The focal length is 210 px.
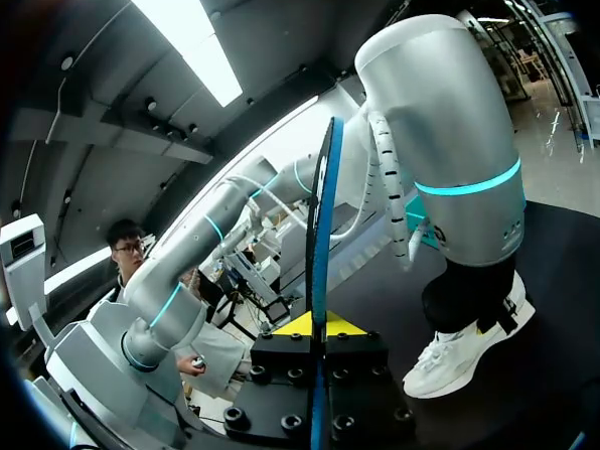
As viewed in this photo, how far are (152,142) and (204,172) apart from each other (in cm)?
239.5

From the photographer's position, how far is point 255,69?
3077mm

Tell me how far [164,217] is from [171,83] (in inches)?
145.36

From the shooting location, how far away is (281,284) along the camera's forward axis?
1.427m

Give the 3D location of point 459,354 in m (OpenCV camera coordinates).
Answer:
(0.247, 0.205, 0.215)

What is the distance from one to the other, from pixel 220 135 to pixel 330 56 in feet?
10.430

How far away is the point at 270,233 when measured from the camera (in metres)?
4.728

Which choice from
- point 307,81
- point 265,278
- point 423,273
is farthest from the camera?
point 307,81

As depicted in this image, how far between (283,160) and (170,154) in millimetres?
2445

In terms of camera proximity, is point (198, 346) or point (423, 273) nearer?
point (423, 273)

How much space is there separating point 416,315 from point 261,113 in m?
4.943

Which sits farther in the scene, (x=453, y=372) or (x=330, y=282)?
(x=330, y=282)

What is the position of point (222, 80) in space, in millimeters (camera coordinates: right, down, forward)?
(-777, -1395, 1595)

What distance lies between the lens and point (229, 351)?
883 mm

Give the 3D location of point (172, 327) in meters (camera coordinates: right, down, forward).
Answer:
(-0.253, 0.192, 0.321)

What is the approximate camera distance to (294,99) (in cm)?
429.5

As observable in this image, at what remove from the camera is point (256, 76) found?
3302mm

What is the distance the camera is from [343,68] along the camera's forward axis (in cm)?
408.9

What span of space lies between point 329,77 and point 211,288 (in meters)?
5.418

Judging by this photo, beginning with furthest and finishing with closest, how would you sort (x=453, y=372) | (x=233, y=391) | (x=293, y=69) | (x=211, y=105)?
1. (x=293, y=69)
2. (x=211, y=105)
3. (x=233, y=391)
4. (x=453, y=372)

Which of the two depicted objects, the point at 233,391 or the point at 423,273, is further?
the point at 233,391

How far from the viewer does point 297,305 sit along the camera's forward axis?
1.018m

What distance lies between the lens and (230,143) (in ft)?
14.633
